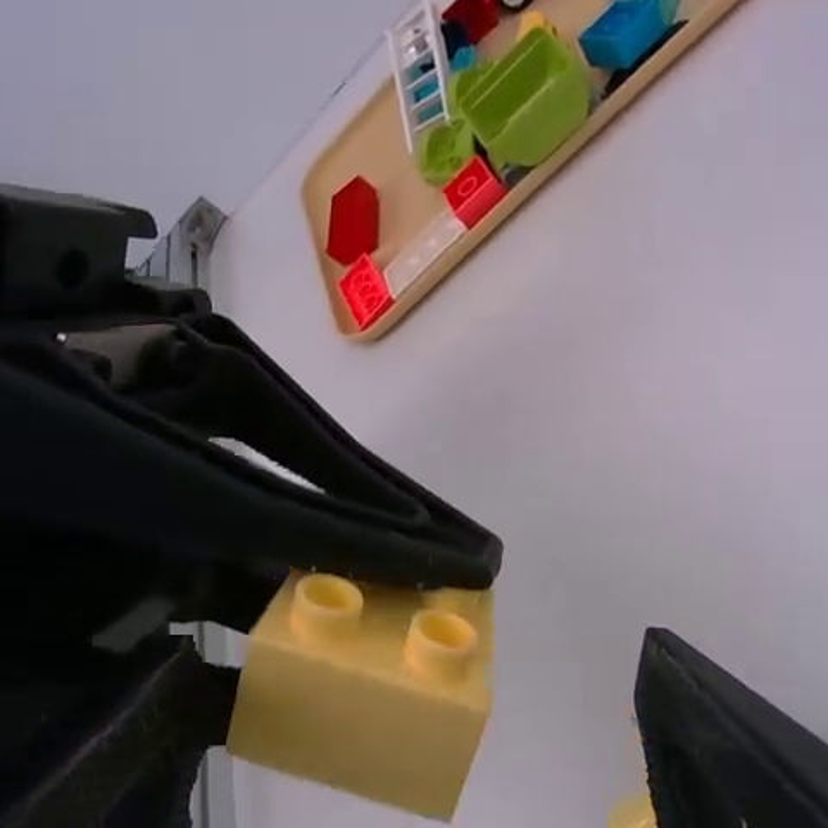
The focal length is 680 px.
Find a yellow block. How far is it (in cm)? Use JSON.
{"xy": [359, 711], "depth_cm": 8.4}
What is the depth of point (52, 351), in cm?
8.8
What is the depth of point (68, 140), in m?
0.665
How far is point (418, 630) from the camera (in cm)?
8.6
